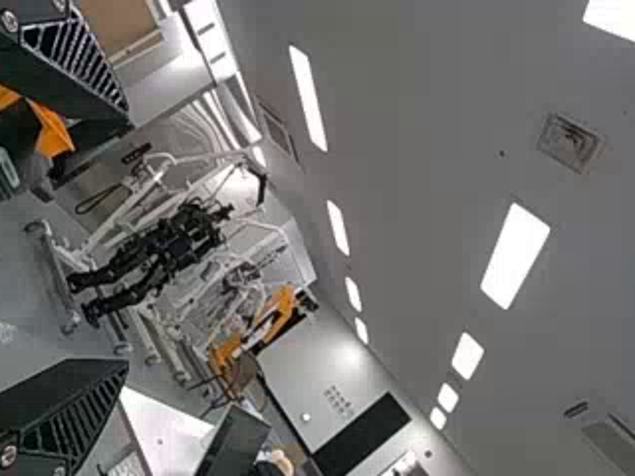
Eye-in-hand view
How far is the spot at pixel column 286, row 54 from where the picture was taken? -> The spot at pixel column 286, row 54 is at a depth of 4.35m.
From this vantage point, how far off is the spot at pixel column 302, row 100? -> The camera is separated from the spot at pixel column 302, row 100 by 4.63m.
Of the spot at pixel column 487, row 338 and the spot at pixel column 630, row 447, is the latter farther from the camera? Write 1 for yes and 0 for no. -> 0
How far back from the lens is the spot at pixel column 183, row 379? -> The spot at pixel column 183, row 379 sits 4.20m from the camera.
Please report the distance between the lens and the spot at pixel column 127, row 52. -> From the viewpoint of this photo, the spot at pixel column 127, row 52 is 3.48m away.
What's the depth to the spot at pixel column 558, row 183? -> Along the camera's viewing axis, the spot at pixel column 558, row 183 is 2.43m out.
